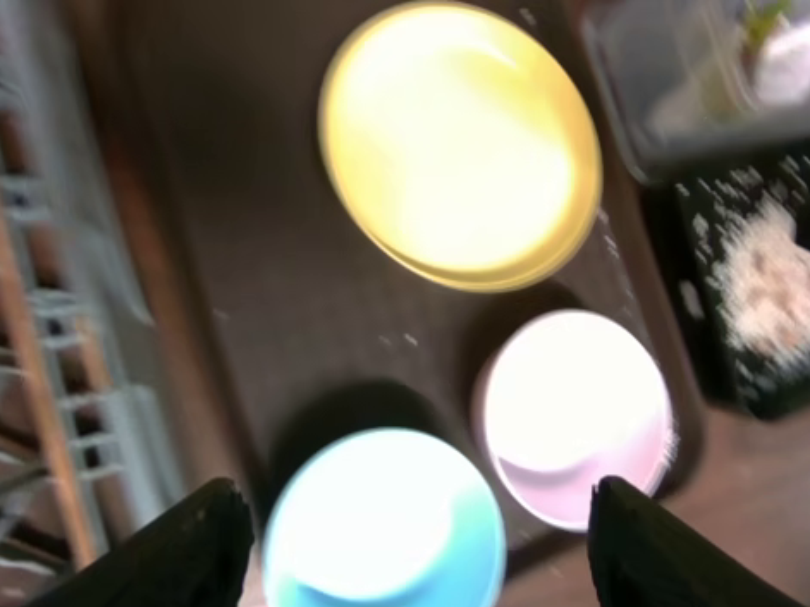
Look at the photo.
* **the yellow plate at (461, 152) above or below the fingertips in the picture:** Above.
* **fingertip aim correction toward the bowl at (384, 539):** 14 millimetres to the left and 181 millimetres down.
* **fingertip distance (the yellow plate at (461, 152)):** 302 millimetres.
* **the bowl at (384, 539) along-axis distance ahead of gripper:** 154 millimetres.
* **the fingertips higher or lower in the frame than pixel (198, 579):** Higher.
